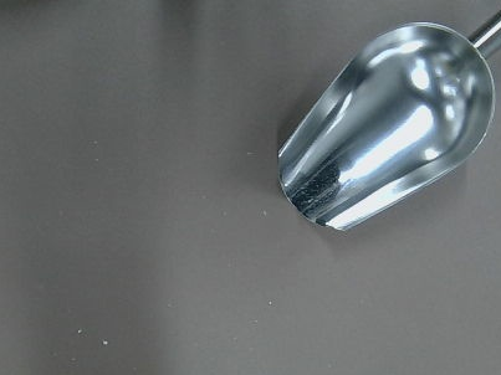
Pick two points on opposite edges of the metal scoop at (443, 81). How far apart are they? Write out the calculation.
True size ~ 8.8 cm
Edges: (391, 29), (488, 126)
Size in the image = sqrt((488 - 391)**2 + (126 - 29)**2) = 137 px
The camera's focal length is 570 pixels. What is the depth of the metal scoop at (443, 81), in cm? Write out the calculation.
Distance from the camera = focal length * true size / size in the image = 570 * 8.8 / 137 = 36.6 cm
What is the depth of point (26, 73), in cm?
39.5
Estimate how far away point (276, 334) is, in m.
0.406
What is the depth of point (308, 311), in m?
0.407
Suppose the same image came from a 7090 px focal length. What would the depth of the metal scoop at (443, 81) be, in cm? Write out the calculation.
Distance from the camera = focal length * true size / size in the image = 7090 * 8.8 / 137 = 455.4 cm
